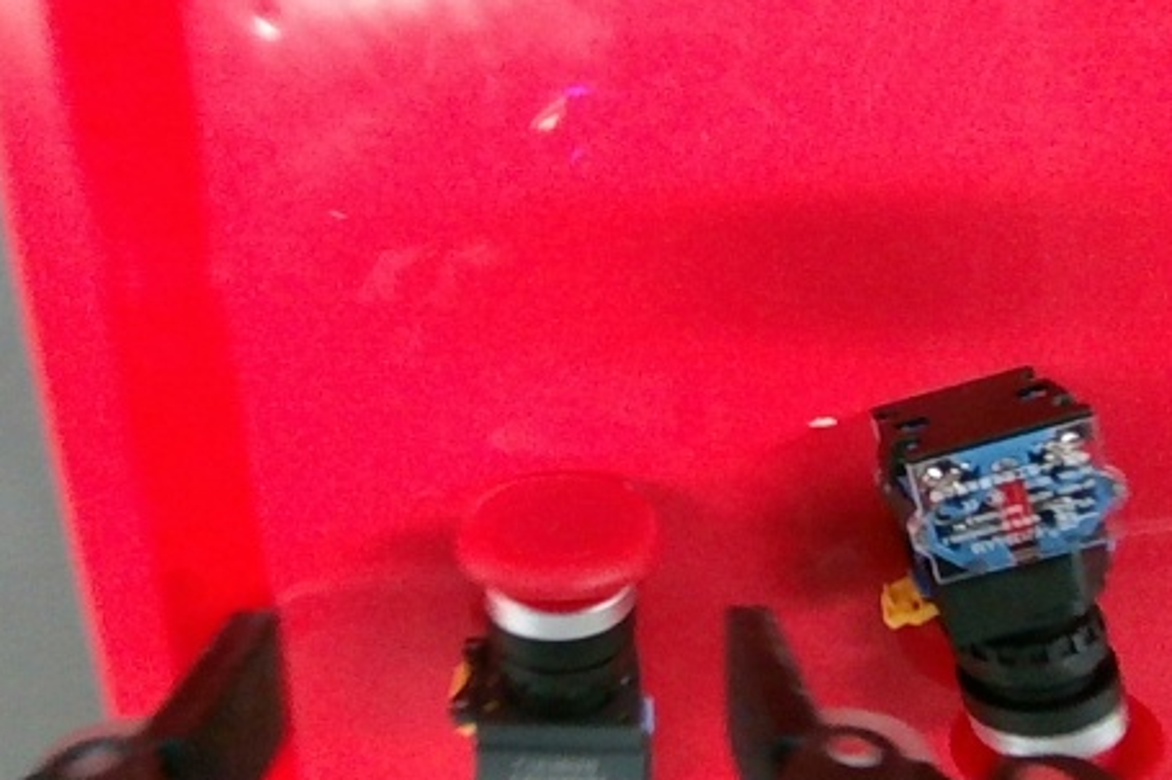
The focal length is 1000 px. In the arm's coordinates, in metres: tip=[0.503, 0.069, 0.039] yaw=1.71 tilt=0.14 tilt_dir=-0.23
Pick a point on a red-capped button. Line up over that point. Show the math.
Red-capped button: at (555, 541)
Where the gripper would land: (515, 633)
Offset right in the image ≈ 0.007 m
Offset up in the image ≈ 0.012 m
Image right, in the arm's axes = (cos(yaw), sin(yaw)) = (cos(1.71), sin(1.71)) = (-0.139, 0.990)
Image up, in the arm's axes = (-sin(yaw), cos(yaw)) = (-0.990, -0.139)
Move = offset right * image right + offset up * image up = 0.007 * (-0.139, 0.990) + 0.012 * (-0.990, -0.139) = (-0.013, 0.005) m
Goal = tip + move = (0.503, 0.069) + (-0.013, 0.005) = (0.490, 0.074) m
Distance to move = sqrt((-0.013)^2 + 0.005^2) = 0.014 m
Lined up to begin with (within 0.02 m)? 0.014 < 0.02, so yes
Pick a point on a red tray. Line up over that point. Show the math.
Red tray: at (642, 96)
Where the gripper would land: (515, 633)
Offset right in the image ≈ 0.024 m
Offset up in the image ≈ 0.095 m
Image right, in the arm's axes = (cos(yaw), sin(yaw)) = (cos(1.71), sin(1.71)) = (-0.139, 0.990)
Image up, in the arm's axes = (-sin(yaw), cos(yaw)) = (-0.990, -0.139)
Move = offset right * image right + offset up * image up = 0.024 * (-0.139, 0.990) + 0.095 * (-0.990, -0.139) = (-0.097, 0.011) m
Goal = tip + move = (0.503, 0.069) + (-0.097, 0.011) = (0.406, 0.080) m
Distance to move = sqrt((-0.097)^2 + 0.011^2) = 0.098 m
Lined up to begin with (within 0.02 m)? 0.098 >= 0.02, so no
